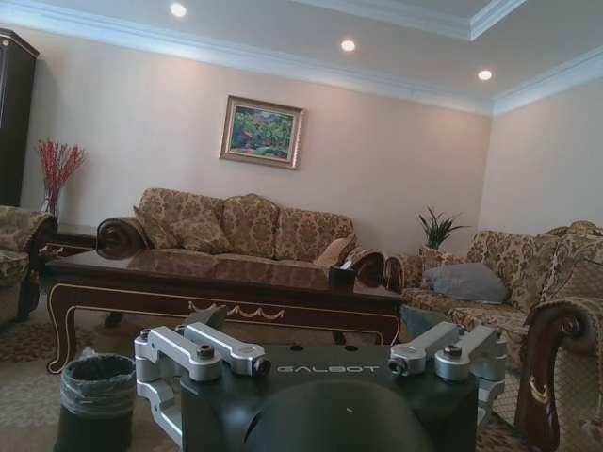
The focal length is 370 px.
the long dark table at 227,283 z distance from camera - 172.6 cm.
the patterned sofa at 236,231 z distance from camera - 346.8 cm.
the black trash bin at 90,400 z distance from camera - 109.8 cm.
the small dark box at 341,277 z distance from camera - 201.7 cm.
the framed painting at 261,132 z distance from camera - 378.7 cm.
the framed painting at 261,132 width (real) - 78.6 cm.
